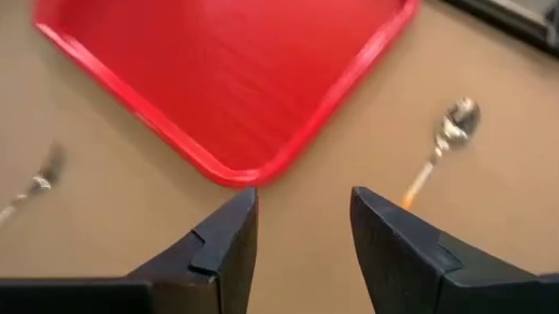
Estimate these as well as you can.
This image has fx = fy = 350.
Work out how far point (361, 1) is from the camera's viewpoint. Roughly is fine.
I'd estimate 43 centimeters.
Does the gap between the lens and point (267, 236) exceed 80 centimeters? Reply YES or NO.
NO
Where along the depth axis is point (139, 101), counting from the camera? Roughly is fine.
Maybe 43 centimeters.
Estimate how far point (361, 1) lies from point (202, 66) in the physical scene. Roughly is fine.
The distance is about 21 centimeters.
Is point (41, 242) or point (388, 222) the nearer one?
That's point (388, 222).
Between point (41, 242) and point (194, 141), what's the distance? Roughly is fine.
Roughly 21 centimeters.
